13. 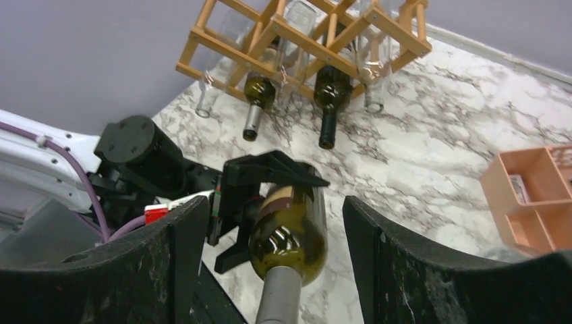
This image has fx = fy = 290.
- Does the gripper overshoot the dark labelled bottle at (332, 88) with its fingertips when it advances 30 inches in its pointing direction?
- Yes
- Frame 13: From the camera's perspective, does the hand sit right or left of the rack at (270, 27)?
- Right
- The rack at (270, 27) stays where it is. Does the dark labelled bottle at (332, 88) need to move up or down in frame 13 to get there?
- Up
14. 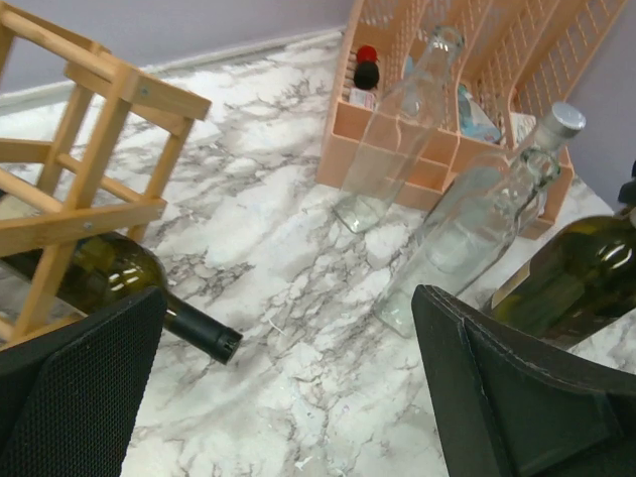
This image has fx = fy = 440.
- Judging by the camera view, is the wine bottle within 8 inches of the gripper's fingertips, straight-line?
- No
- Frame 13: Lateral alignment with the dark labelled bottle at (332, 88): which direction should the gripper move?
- Right
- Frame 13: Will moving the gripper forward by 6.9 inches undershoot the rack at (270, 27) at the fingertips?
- Yes
